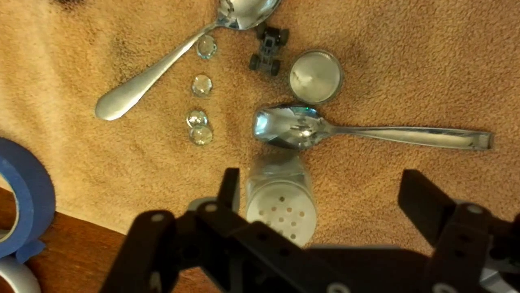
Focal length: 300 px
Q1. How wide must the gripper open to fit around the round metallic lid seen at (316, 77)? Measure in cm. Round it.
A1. About 4 cm.

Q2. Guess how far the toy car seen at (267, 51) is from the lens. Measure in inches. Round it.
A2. About 9 in.

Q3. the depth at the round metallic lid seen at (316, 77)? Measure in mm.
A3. About 251 mm.

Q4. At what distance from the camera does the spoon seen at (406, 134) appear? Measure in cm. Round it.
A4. About 25 cm.

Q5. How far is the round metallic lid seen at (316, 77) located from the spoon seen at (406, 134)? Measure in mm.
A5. About 91 mm.

